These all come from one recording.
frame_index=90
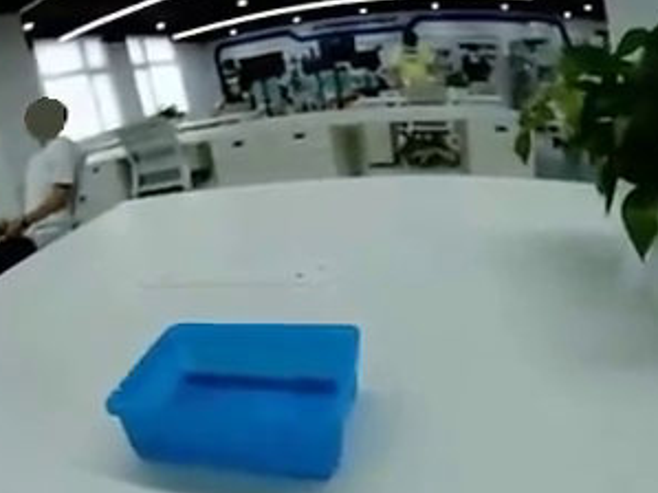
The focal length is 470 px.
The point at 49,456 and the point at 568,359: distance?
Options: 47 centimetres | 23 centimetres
47 centimetres
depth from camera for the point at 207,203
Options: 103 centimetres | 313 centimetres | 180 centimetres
103 centimetres
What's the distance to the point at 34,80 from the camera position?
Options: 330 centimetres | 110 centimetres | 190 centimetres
330 centimetres
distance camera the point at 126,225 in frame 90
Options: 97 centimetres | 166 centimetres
97 centimetres
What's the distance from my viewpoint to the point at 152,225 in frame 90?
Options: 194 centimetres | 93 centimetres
93 centimetres
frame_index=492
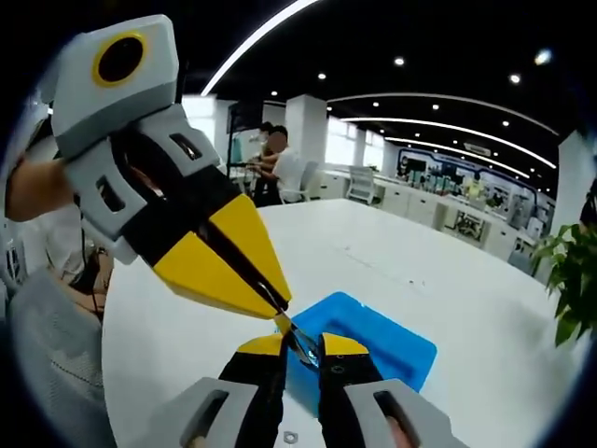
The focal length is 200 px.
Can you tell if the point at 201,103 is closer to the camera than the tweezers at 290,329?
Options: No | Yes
No
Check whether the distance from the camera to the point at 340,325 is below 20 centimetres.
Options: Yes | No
No
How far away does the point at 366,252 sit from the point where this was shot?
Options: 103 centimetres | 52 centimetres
52 centimetres
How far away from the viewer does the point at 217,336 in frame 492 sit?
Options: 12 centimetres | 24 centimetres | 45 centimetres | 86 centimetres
24 centimetres
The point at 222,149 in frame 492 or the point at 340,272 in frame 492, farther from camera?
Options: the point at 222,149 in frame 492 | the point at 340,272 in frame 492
the point at 222,149 in frame 492
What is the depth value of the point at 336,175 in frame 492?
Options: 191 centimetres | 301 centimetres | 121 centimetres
301 centimetres
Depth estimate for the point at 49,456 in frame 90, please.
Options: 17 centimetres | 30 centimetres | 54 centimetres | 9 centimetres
30 centimetres
